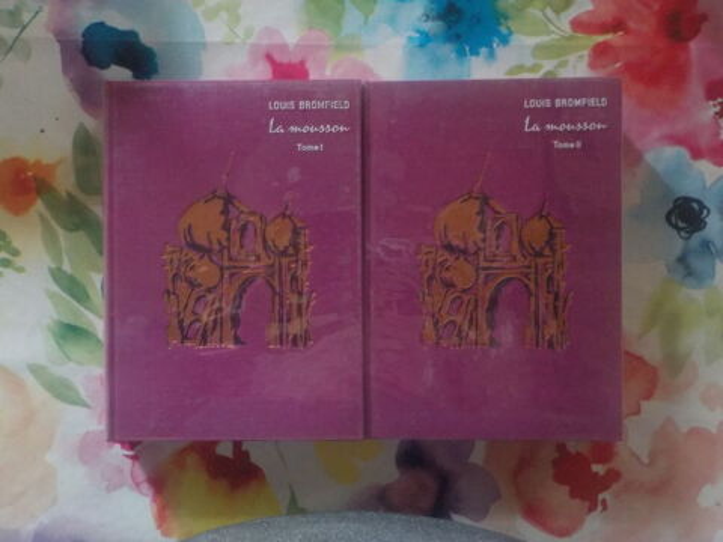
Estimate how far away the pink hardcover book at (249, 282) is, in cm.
36.8
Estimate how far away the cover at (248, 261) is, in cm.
36.8
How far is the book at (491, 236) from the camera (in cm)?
36.8
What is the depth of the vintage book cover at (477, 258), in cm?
36.8
